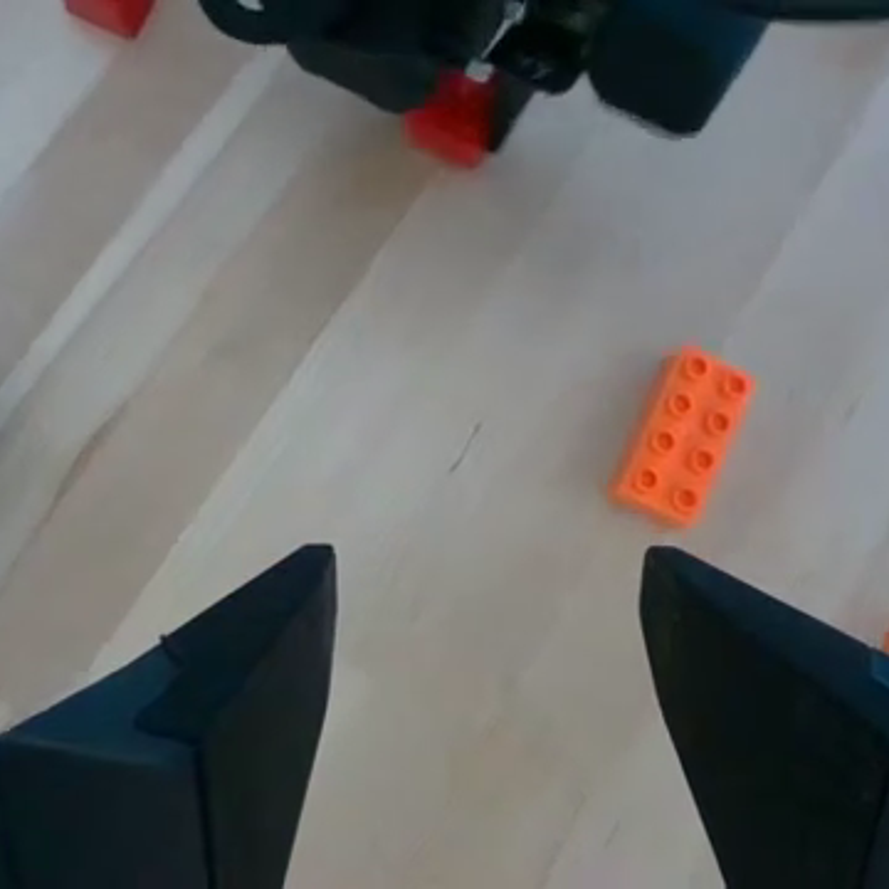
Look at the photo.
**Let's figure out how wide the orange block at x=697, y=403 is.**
0.034 meters

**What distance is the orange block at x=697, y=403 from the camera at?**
0.308 meters

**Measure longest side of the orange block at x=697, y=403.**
0.066 meters

